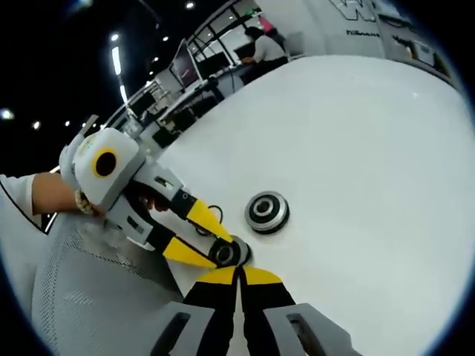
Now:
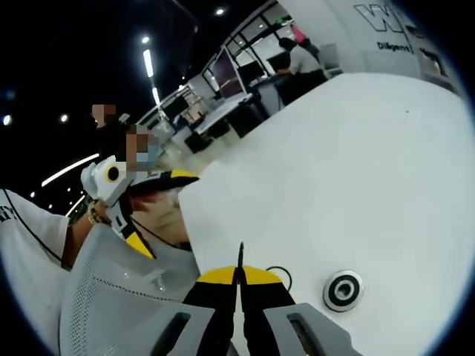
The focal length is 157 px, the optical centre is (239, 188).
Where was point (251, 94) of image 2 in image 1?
[207, 80]
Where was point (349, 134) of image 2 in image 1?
[287, 100]
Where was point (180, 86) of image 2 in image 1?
[147, 82]
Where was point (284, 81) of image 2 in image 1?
[248, 70]
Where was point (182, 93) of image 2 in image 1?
[150, 88]
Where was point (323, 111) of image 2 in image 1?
[271, 87]
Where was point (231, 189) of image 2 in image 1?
[183, 159]
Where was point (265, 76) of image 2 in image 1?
[230, 66]
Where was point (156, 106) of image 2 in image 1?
[123, 104]
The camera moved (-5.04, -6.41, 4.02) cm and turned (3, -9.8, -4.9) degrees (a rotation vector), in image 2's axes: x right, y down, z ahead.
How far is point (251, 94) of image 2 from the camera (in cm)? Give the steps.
In image 1: (207, 80)
Lens distortion: too large to triangulate
Depth ≈ 54.6 cm
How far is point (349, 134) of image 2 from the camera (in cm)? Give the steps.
In image 1: (287, 100)
Lens distortion: too large to triangulate
Depth ≈ 26.2 cm
